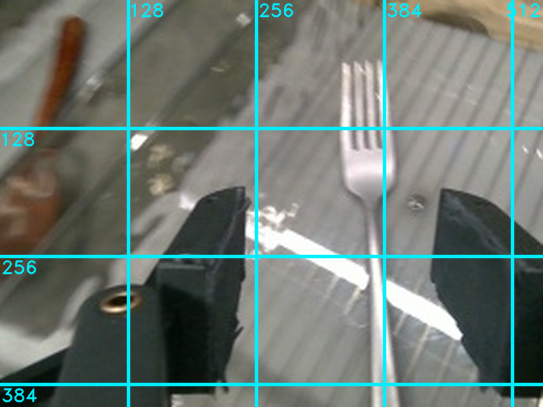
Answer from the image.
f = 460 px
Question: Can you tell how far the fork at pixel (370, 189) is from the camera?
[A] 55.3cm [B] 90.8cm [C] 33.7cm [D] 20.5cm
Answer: D

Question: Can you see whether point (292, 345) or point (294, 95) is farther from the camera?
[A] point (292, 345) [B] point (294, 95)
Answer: B

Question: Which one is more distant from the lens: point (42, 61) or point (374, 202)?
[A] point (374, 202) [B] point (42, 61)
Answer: B

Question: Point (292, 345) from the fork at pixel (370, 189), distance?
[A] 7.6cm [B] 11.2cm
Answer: A

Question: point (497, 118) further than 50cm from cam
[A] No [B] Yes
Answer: A

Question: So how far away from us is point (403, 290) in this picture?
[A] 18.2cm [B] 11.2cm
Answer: A

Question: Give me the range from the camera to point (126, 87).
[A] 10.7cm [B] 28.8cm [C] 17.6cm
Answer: C

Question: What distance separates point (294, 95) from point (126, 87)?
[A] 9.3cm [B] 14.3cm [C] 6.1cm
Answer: A

